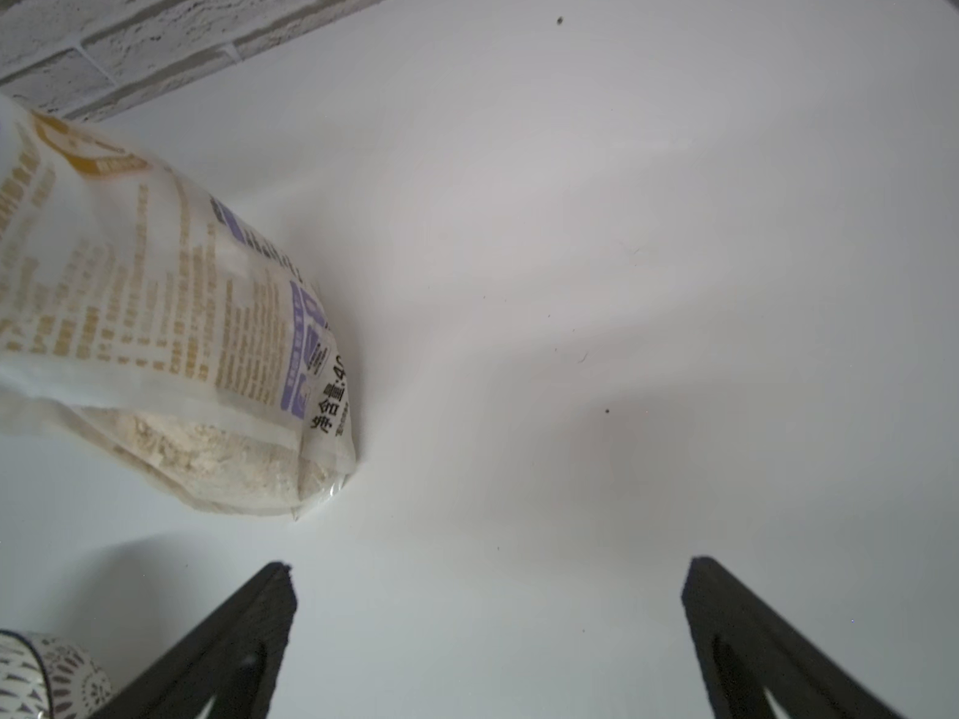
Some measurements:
Query: what correction lines the end effector up with the bag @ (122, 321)? horizontal and vertical
Result: left by 12.7 cm; up by 3.5 cm
Query: Let me know the depth of the bag.
Result: around 13.8 cm
